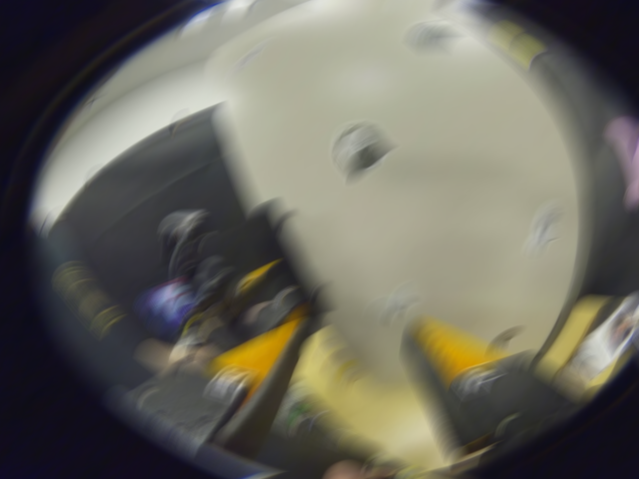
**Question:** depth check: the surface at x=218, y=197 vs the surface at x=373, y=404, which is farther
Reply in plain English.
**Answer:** The surface at x=218, y=197 is deeper.

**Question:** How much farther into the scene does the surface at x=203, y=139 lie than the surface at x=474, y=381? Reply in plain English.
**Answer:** By about 32.5 in.

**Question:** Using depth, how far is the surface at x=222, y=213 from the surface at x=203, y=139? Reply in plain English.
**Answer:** They're about 18.8 in apart.

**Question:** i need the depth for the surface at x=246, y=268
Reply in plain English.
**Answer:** Close to 38.2 in.

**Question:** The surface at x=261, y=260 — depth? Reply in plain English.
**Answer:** It's 35.9 in away.

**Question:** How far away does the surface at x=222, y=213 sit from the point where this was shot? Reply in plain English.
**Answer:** That's 36.5 in.

